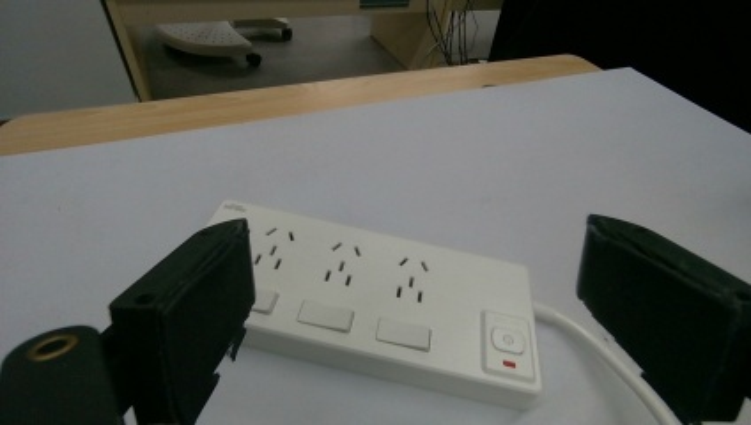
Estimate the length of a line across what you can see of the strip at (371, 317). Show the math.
Actual span ~ 8.7 cm
Edges: (360, 371), (390, 236)
Span in the image = sqrt((390 - 360)**2 + (371 - 236)**2) = 138 px
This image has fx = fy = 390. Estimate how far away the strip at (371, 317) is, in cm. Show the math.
Depth = focal length * actual span / span in the image = 390 * 8.7 / 138 = 24.6 cm
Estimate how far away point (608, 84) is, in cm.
54.9
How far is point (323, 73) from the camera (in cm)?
173.7
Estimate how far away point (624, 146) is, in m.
0.432
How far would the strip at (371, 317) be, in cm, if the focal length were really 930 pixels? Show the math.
Depth = focal length * actual span / span in the image = 930 * 8.7 / 138 = 58.6 cm
